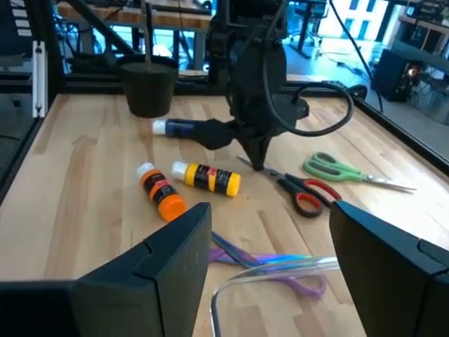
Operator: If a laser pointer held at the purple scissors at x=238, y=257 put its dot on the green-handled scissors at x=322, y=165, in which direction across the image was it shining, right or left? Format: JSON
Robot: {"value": "right"}
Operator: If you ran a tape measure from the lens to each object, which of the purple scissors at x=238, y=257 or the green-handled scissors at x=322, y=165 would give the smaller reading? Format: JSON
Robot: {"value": "the purple scissors"}
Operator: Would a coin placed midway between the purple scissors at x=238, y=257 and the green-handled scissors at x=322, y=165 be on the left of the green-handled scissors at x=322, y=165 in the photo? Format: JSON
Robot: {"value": "yes"}
